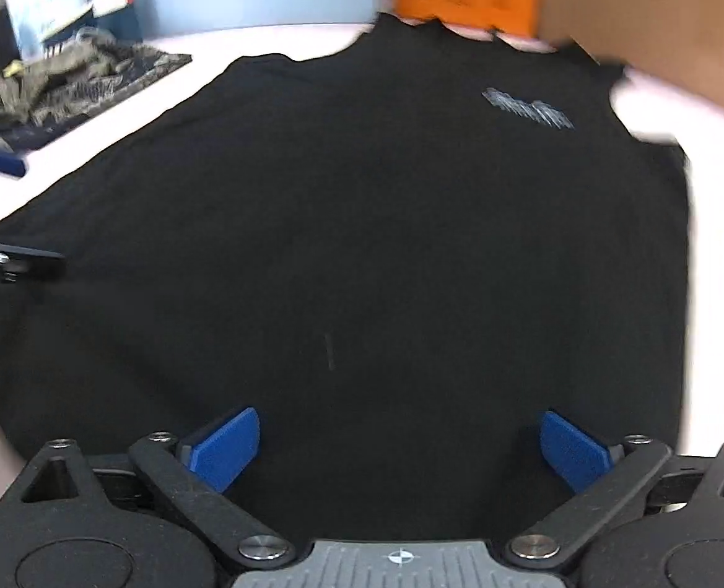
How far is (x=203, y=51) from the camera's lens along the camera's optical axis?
1.719 ft

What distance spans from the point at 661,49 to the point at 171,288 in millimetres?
545

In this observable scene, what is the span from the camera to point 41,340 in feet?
0.593

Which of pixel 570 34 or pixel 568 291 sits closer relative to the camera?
pixel 568 291

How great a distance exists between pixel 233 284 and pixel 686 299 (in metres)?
0.212

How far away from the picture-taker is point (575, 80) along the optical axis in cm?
38.0

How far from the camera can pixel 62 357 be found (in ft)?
0.569

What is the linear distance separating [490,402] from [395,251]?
8.6cm

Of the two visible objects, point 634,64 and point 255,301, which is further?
point 634,64

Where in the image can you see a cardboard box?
[721,13]

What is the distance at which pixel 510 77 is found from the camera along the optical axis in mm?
379

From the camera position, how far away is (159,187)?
0.267 meters

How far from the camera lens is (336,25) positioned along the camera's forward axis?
0.558 m

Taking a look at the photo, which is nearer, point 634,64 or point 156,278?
point 156,278

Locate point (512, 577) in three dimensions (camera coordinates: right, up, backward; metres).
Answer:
(0.019, -0.036, -0.049)

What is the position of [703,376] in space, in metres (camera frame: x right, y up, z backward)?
(0.149, -0.035, -0.160)

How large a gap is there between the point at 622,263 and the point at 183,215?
23.1 centimetres

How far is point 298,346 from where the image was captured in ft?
0.570
